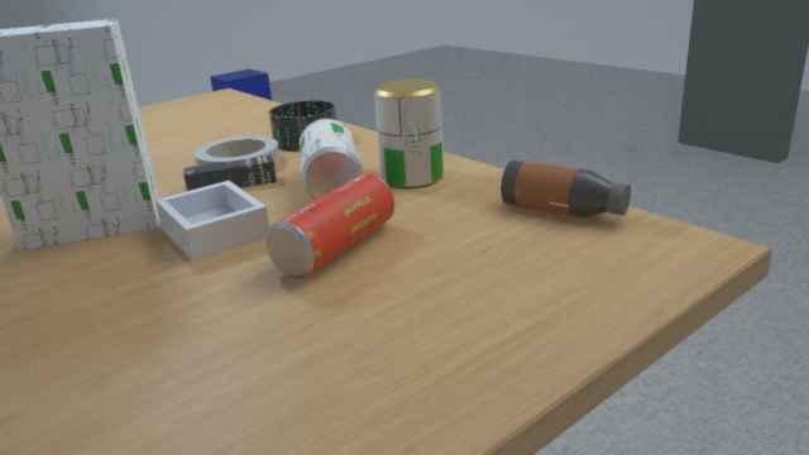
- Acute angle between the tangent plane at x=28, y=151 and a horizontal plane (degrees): 90
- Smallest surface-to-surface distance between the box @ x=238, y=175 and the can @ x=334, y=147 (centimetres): 3.2
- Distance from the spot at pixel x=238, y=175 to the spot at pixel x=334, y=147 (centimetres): 15.1
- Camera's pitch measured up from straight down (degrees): 65
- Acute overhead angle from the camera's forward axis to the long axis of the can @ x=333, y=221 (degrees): 34
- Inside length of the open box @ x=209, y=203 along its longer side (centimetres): 8.2
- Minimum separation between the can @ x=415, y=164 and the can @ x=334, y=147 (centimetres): 2.4
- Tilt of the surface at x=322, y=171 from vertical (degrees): 0
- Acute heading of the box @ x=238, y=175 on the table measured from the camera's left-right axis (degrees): 17
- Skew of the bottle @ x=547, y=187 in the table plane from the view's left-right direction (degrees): 33
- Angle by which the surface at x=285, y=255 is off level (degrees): 90
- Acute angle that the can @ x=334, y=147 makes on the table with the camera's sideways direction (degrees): 81
